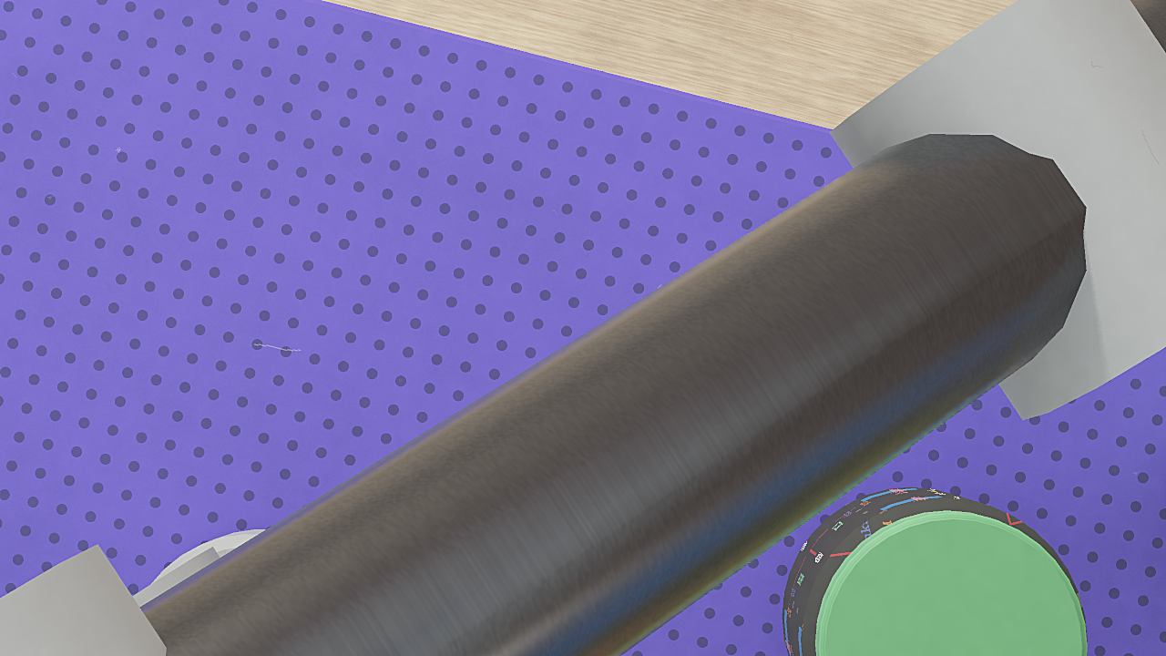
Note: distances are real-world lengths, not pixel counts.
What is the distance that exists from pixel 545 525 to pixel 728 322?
0.056 m

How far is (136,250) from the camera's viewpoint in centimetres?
87.1

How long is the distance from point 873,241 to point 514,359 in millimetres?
423

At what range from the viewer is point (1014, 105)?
18.79 inches

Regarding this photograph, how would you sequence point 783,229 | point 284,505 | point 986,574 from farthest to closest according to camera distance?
point 284,505 > point 986,574 > point 783,229

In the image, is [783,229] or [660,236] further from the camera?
[660,236]

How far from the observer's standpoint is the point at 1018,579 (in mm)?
759

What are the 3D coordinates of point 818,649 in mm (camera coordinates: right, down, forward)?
(72, 98, 761)

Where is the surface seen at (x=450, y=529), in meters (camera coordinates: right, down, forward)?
(-0.021, 0.032, 0.396)

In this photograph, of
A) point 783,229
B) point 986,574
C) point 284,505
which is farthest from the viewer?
point 284,505

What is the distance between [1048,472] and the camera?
0.868m

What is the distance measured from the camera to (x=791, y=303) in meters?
0.441

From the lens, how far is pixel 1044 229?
1.543 ft

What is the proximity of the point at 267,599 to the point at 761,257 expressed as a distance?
11.9 centimetres

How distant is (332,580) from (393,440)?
1.586 ft

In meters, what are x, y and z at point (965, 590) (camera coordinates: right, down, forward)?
(0.116, 0.080, 0.759)

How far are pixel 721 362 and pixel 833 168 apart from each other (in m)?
0.450

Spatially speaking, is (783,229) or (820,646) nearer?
(783,229)

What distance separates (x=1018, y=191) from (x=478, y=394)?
41.9cm

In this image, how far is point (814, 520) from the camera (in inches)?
34.16

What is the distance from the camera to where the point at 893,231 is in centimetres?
45.7

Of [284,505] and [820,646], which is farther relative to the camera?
[284,505]

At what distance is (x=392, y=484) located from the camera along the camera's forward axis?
0.404 meters
